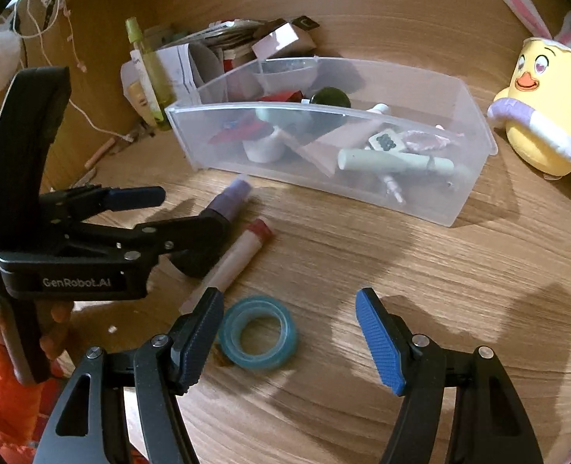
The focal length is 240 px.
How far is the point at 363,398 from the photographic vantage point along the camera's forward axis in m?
0.095

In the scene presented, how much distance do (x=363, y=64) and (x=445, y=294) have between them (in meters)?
0.242

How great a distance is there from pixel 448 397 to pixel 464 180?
124 millimetres

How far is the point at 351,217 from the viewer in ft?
0.559

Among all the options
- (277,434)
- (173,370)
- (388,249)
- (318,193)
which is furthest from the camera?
(318,193)

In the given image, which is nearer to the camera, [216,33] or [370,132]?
[370,132]

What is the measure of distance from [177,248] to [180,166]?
0.169 m

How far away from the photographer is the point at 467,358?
6.1cm

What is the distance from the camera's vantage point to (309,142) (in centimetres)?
15.5

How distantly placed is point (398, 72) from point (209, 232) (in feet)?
0.816

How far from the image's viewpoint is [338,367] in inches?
4.27

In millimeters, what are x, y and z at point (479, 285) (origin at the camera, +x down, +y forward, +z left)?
(35, 116, -126)

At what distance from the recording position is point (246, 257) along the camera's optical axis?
150mm

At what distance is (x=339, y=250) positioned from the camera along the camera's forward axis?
0.154 meters

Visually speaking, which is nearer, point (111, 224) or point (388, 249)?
point (388, 249)

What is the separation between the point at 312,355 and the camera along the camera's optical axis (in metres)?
0.115

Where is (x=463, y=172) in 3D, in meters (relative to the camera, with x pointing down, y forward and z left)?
(-0.035, 0.110, -0.104)

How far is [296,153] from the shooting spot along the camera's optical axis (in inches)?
6.66

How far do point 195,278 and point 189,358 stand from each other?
96 millimetres

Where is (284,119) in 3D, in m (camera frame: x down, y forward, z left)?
(-0.074, 0.147, 0.001)

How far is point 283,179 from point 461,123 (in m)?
0.177

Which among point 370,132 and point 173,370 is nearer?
point 173,370

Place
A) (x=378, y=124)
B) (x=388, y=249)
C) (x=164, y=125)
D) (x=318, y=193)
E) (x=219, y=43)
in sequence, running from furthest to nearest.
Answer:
1. (x=164, y=125)
2. (x=219, y=43)
3. (x=318, y=193)
4. (x=388, y=249)
5. (x=378, y=124)
